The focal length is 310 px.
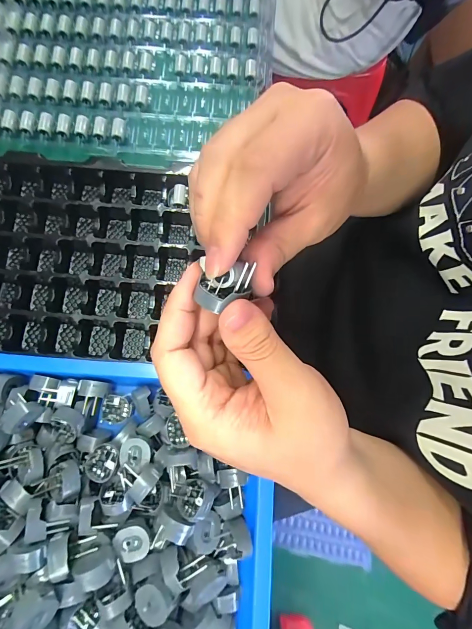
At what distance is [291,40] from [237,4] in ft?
0.911

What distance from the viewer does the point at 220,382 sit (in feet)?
0.543

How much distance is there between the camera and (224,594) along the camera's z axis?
0.863 feet

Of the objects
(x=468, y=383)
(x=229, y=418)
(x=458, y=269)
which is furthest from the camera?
(x=458, y=269)

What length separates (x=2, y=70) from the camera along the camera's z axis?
12.44 inches

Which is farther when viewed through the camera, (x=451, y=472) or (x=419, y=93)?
(x=419, y=93)

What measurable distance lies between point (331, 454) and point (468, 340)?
145 mm

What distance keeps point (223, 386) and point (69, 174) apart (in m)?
0.274

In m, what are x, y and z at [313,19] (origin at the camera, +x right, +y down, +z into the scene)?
(0.135, -0.534, 0.550)

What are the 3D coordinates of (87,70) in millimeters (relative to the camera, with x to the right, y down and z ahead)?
(-168, -275, 324)

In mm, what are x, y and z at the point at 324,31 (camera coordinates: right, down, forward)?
(155, -513, 555)

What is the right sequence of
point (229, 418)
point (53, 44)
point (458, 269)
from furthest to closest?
point (53, 44)
point (458, 269)
point (229, 418)

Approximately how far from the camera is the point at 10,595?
0.223 metres

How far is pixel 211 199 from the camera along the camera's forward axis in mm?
140

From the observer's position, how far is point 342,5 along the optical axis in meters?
0.526

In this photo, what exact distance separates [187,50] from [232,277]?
342mm

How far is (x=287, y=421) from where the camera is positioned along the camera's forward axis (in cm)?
15.0

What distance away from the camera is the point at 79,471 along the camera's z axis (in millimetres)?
256

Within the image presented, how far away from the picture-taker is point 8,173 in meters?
0.294

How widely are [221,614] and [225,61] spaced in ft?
1.722

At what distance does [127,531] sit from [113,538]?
1.4 centimetres

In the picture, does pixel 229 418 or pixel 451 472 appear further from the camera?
pixel 451 472
